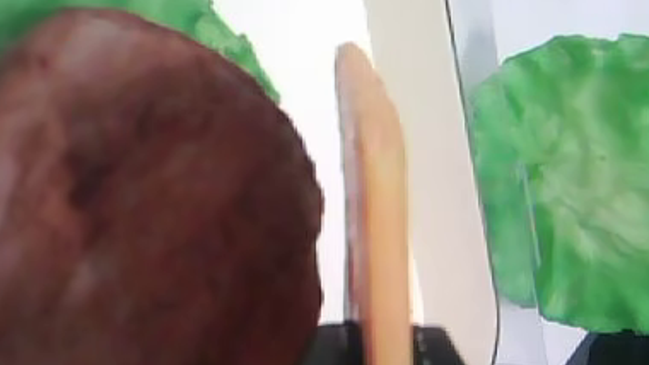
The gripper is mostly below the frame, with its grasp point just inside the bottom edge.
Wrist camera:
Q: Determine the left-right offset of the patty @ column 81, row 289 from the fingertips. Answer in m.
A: 0.045 metres to the left
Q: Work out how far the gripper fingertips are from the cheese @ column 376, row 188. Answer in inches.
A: 1.4 inches
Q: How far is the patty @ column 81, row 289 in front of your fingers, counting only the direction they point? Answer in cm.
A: 0.8 centimetres
